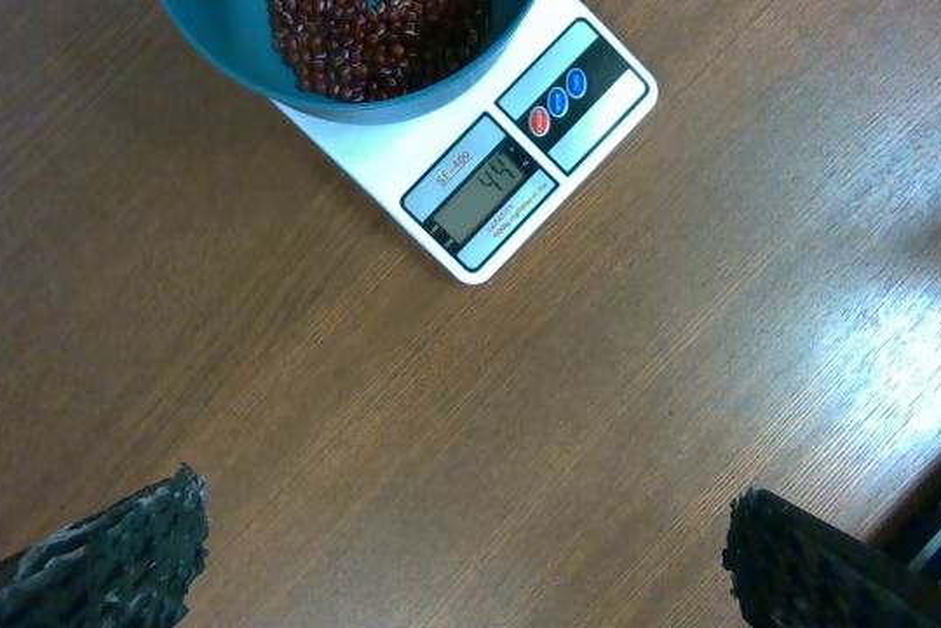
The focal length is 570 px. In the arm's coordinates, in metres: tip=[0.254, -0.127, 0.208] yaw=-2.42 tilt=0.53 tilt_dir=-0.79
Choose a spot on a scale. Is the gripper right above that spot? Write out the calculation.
Scale: at (473, 168)
Spot straight below the gripper: (486, 407)
Offset right in the picture ~ -0.008 m
Offset up in the picture ~ 0.127 m
Picture right, in the arm's axes = (cos(yaw), sin(yaw)) = (cos(-2.42), sin(-2.42)) = (-0.751, -0.661)
Picture up, in the arm's axes = (-sin(yaw), cos(yaw)) = (0.661, -0.751)
Move = offset right * picture right + offset up * picture up = -0.008 * (-0.751, -0.661) + 0.127 * (0.661, -0.751) = (0.090, -0.090) m
Target = tip + move = (0.254, -0.127) + (0.090, -0.090) = (0.344, -0.217) m
Distance to move = sqrt(0.090**2 + (-0.090)**2) = 0.127 m
Lined up (within 0.02 m)? 0.127 >= 0.02, so no
